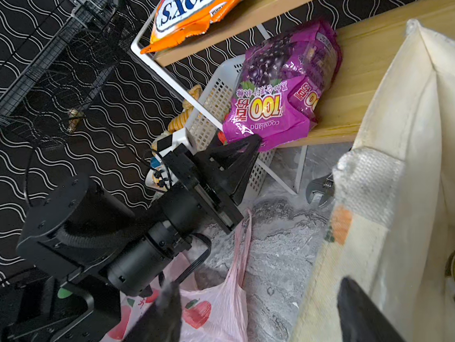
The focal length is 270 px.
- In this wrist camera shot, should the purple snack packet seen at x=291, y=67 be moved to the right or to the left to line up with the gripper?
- left
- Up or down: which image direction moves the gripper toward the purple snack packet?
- up
